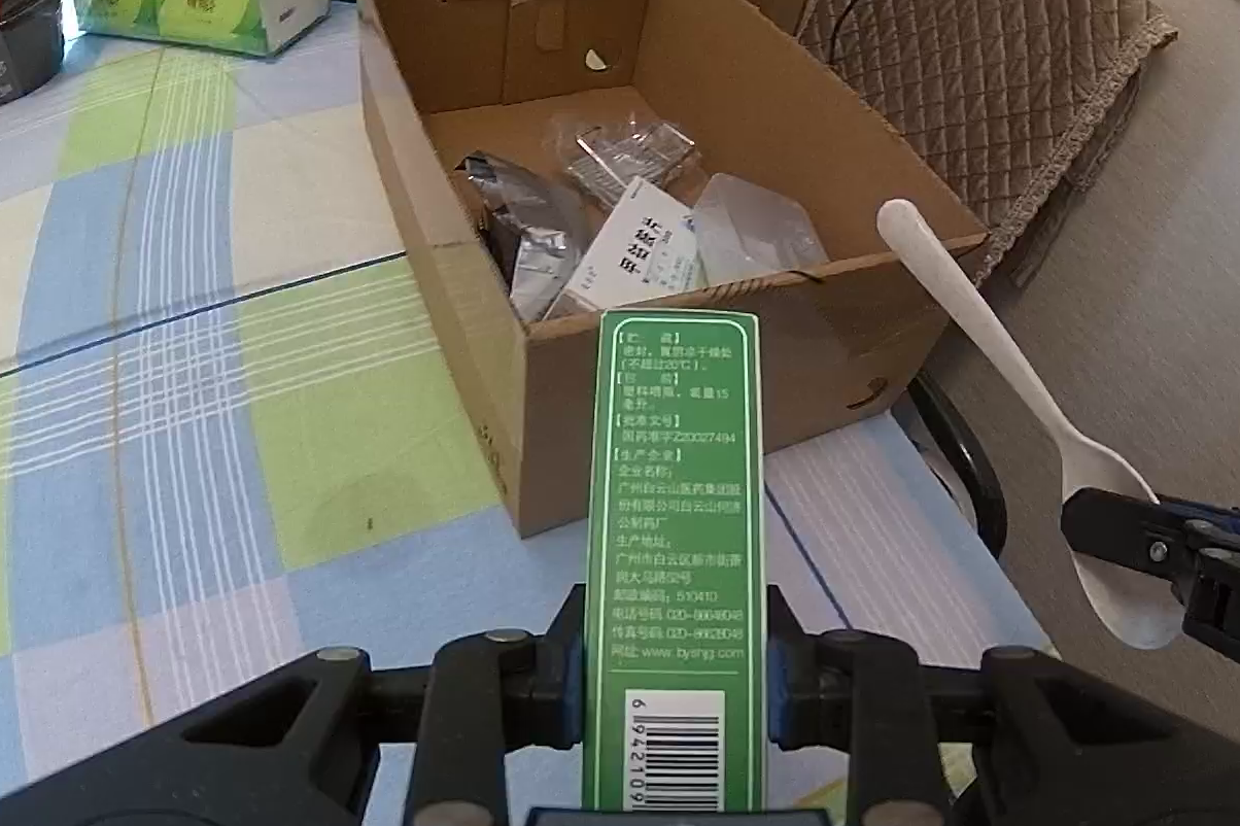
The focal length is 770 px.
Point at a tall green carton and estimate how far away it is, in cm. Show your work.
Pixel: (677, 544)
Edge pixels: (587, 559), (764, 560)
Size in pixels = sqrt((764 - 587)**2 + (560 - 559)**2) = 177 px
Actual size ~ 2.9 cm
Depth = focal length * actual size / size in pixels = 770 * 2.9 / 177 = 12.6 cm
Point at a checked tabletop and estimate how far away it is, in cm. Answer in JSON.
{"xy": [129, 338], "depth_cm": 34.4}
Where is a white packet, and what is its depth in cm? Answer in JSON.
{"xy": [639, 255], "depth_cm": 34.8}
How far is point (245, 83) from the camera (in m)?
0.488
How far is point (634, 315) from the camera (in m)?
0.141
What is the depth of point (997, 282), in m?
0.869
